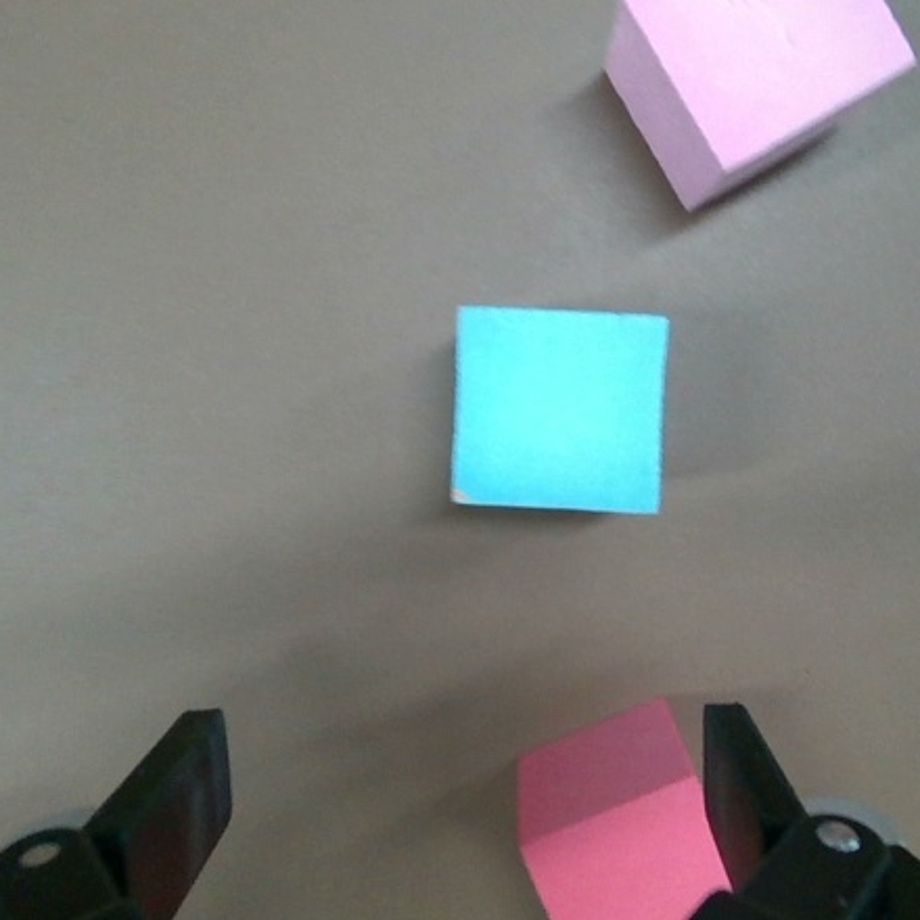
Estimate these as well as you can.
Question: Determine the physical width of the light blue block seen at (561, 389). Use a full sentence.
Answer: Side to side, the width of the light blue block seen at (561, 389) is about 6.0 cm.

Question: Find the distance between the pink block seen at (747, 42) and the camera. Use a full sentence.
Answer: In camera coordinates, the pink block seen at (747, 42) has a depth of 22.6 cm.

Question: Tell me the distance between the camera and the light blue block seen at (561, 389). Use a full sentence.
Answer: Relative to the camera, the light blue block seen at (561, 389) sits at a depth of 23.6 cm.

